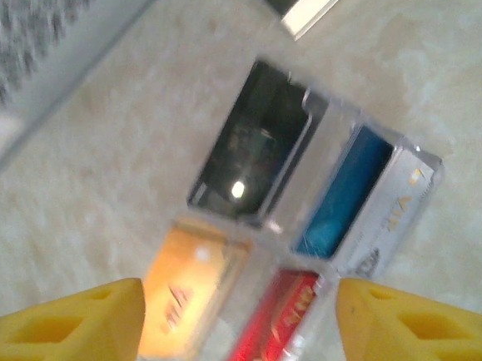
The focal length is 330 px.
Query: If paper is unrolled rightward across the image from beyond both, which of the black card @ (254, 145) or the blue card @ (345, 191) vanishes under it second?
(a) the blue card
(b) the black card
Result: a
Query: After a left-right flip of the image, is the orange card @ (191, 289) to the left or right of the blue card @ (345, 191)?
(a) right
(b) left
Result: a
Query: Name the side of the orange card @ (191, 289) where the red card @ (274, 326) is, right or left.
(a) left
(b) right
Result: b
